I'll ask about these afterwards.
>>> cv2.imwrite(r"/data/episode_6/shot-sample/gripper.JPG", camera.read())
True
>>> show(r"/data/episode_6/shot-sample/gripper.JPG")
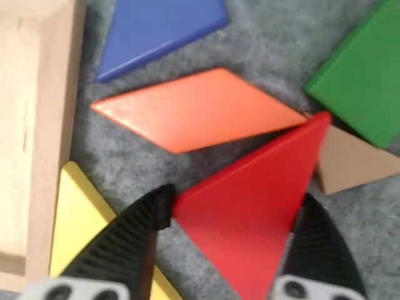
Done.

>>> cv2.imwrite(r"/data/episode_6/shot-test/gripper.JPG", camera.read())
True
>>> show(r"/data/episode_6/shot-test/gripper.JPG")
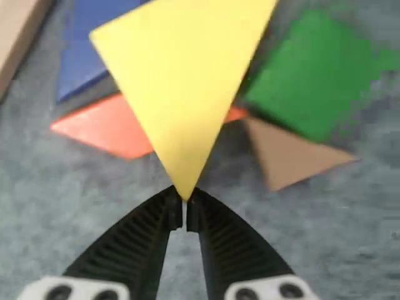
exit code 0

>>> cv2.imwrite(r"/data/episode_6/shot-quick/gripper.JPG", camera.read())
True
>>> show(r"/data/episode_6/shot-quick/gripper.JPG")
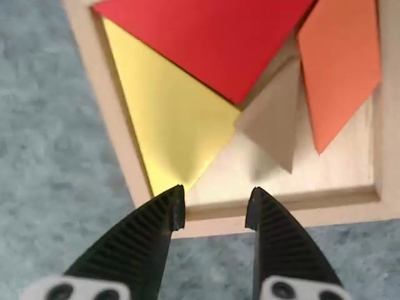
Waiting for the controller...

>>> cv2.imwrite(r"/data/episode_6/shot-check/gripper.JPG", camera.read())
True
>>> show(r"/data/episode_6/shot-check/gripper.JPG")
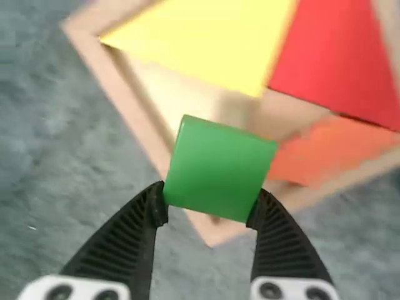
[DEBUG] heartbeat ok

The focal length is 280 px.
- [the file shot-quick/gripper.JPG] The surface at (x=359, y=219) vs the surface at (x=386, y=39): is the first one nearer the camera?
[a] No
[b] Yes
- [a] No
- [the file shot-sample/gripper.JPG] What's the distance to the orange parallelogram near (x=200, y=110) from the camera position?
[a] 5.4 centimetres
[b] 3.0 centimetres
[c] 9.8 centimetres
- [c] 9.8 centimetres
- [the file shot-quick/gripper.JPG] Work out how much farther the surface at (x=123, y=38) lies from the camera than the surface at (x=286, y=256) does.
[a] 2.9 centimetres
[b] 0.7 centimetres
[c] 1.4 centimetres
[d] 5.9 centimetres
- [a] 2.9 centimetres
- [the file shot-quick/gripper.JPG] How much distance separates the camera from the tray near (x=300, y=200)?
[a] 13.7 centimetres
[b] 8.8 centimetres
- [a] 13.7 centimetres
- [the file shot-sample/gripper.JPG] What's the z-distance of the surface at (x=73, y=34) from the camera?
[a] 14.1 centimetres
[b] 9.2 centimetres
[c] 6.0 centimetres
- [b] 9.2 centimetres
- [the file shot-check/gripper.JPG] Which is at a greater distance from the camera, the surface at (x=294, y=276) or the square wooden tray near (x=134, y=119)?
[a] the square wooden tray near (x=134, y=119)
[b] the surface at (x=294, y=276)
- [a] the square wooden tray near (x=134, y=119)
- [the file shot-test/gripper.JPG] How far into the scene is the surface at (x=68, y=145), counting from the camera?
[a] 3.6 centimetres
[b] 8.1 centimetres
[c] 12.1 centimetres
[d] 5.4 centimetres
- [c] 12.1 centimetres
